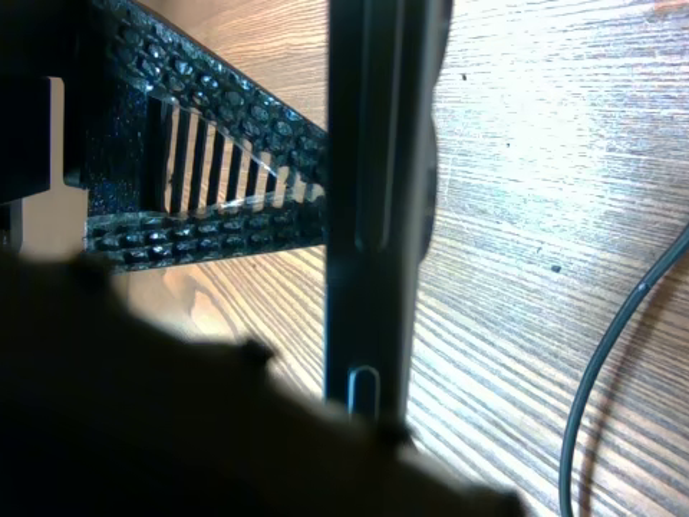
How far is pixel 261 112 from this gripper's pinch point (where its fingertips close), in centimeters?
7.0

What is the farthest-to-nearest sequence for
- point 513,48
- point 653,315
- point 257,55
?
point 257,55 → point 513,48 → point 653,315

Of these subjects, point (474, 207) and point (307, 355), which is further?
point (307, 355)

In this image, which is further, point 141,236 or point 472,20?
point 472,20

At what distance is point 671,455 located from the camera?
0.457 ft

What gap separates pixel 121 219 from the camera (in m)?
0.113

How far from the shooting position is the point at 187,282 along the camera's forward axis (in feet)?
1.737

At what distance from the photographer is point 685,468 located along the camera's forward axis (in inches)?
5.35

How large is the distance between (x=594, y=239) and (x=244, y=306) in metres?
0.299

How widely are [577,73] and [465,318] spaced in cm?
10.6

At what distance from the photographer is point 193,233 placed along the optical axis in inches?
4.47

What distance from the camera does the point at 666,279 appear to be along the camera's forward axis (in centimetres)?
14.2

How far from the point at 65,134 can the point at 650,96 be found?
0.558 feet

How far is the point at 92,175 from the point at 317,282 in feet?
0.661

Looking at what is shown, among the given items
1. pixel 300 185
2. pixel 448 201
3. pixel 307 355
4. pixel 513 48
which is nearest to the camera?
pixel 300 185

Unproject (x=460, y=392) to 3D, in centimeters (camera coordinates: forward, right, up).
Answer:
(20.6, 5.1, -6.0)

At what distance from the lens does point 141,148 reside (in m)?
0.108

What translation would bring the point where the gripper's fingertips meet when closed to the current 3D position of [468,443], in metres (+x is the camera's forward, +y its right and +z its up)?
(0.107, 0.053, -0.046)

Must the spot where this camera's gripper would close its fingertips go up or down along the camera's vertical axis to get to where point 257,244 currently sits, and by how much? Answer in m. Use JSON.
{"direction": "up", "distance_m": 0.038}

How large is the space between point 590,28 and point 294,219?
0.446 feet

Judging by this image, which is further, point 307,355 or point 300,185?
point 307,355

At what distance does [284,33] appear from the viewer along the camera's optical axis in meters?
0.357

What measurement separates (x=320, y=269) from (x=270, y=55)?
19.1cm

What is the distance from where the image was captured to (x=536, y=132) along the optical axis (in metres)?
0.180

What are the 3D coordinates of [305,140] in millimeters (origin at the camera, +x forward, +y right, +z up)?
(103, -9, 26)

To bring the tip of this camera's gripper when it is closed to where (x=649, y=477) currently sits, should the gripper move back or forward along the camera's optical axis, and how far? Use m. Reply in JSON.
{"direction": "back", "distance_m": 0.026}

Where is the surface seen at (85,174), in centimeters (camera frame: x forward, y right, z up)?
(11.1, -6.2, 2.0)
